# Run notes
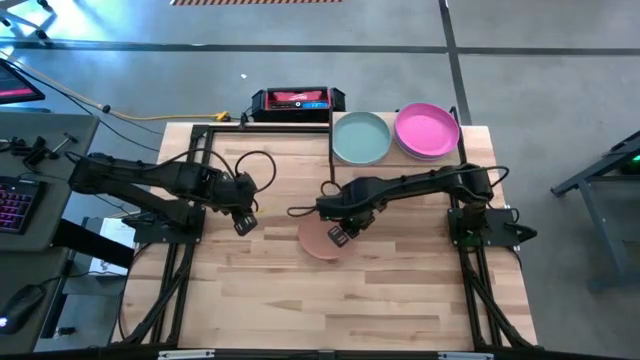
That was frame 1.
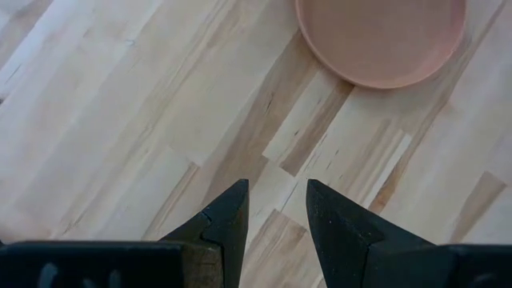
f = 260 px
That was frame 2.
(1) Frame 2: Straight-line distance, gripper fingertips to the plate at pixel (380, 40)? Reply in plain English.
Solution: Straight-line range from the fingertips to the plate at pixel (380, 40): 0.262 m.
